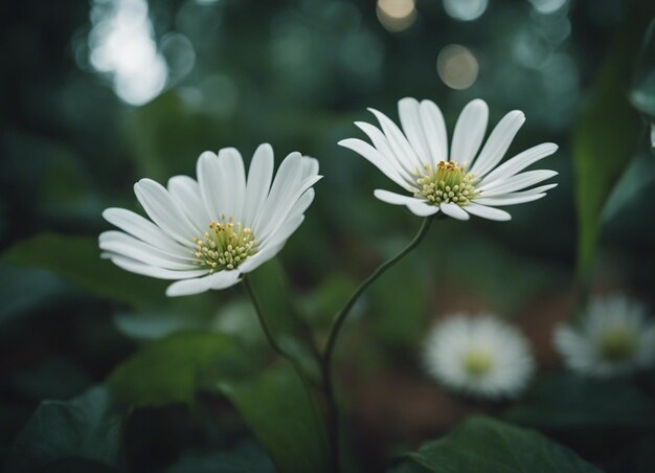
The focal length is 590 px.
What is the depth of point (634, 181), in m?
0.151
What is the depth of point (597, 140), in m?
0.159
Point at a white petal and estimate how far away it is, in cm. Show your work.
Pixel: (154, 270)
Edge pixels: (112, 262), (206, 273)
Span in the image = √((206 − 112)² + (273 − 262)²) = 95 px
True span ≈ 1.7 cm
Depth = focal length × true span / span in the image = 590 × 1.7 / 95 = 10.6 cm
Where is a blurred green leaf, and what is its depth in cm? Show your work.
Pixel: (582, 404)
Edge pixels: (507, 409), (654, 404)
Span in the image = √((654 − 507)² + (409 − 404)²) = 147 px
True span ≈ 4.0 cm
Depth = focal length × true span / span in the image = 590 × 4.0 / 147 = 16.1 cm
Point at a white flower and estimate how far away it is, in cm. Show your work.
Pixel: (212, 220)
Edge pixels: (104, 255), (319, 178)
Span in the image = √((319 − 104)² + (255 − 178)²) = 228 px
True span ≈ 4.9 cm
Depth = focal length × true span / span in the image = 590 × 4.9 / 228 = 12.7 cm
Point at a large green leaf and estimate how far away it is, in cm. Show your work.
Pixel: (177, 368)
Edge pixels: (109, 387), (250, 353)
Span in the image = √((250 − 109)² + (387 − 353)²) = 145 px
True span ≈ 3.5 cm
Depth = focal length × true span / span in the image = 590 × 3.5 / 145 = 14.2 cm
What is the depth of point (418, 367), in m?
0.226
